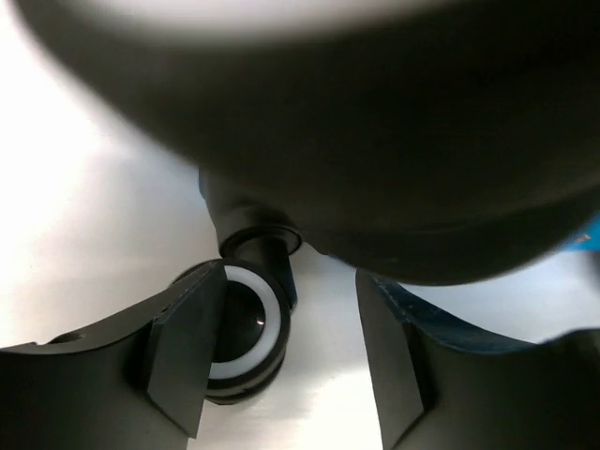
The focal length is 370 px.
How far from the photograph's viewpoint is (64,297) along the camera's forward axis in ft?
0.58

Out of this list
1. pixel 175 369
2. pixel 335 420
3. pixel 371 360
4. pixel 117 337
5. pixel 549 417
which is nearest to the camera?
pixel 549 417

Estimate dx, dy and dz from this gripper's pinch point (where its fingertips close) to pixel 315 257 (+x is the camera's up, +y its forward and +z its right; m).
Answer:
(0.000, 0.074, 0.014)

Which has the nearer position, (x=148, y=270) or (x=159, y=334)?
(x=159, y=334)

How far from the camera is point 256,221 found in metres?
0.17

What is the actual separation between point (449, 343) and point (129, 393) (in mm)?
62

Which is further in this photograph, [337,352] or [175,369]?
[337,352]

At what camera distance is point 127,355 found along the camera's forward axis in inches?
2.73

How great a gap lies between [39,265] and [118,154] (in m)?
0.08

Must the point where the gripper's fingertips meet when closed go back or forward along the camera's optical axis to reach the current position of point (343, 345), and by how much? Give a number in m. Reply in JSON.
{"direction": "forward", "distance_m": 0.051}

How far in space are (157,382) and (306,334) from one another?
12.2 centimetres

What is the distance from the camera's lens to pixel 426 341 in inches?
2.80

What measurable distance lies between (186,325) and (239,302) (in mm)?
47

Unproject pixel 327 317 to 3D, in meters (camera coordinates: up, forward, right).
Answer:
(-0.049, 0.206, 0.014)

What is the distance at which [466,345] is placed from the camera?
2.60 inches

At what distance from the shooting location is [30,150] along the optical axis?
8.29 inches

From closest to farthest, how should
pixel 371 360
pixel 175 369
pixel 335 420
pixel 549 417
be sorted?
1. pixel 549 417
2. pixel 175 369
3. pixel 371 360
4. pixel 335 420

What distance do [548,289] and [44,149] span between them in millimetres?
343

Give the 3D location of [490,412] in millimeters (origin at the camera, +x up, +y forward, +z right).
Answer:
(-26, 51, 27)

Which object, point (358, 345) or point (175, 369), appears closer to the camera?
point (175, 369)

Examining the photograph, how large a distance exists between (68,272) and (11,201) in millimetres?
53

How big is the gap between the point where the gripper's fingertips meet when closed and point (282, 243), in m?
0.03

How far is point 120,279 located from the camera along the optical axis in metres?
0.19

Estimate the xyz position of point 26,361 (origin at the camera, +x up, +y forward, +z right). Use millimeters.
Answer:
(-16, 45, -34)

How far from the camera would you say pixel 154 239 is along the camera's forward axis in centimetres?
20.3

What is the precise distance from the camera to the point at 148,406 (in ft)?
0.26

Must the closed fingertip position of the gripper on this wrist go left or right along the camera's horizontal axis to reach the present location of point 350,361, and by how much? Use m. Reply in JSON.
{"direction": "right", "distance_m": 0.031}
